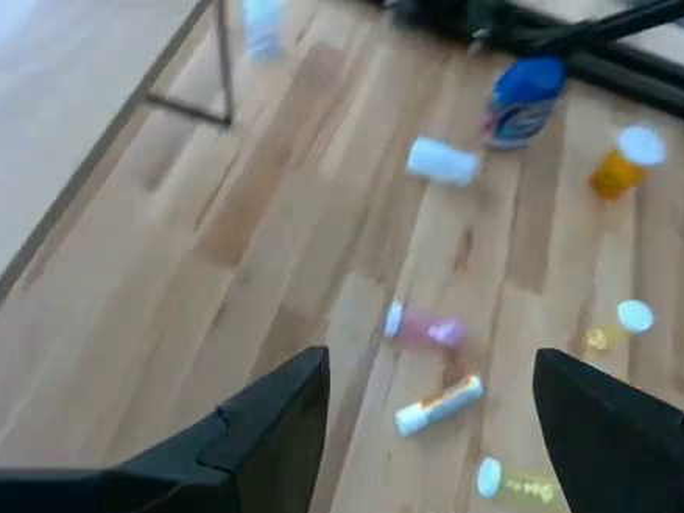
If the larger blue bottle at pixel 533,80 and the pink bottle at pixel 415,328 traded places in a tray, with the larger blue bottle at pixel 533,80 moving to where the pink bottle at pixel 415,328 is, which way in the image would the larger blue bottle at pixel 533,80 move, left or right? left
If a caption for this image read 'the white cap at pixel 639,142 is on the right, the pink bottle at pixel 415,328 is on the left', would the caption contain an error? no
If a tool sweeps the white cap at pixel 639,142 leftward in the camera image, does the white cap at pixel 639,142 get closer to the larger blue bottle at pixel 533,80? yes
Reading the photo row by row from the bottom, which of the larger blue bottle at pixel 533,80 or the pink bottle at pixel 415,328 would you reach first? the pink bottle
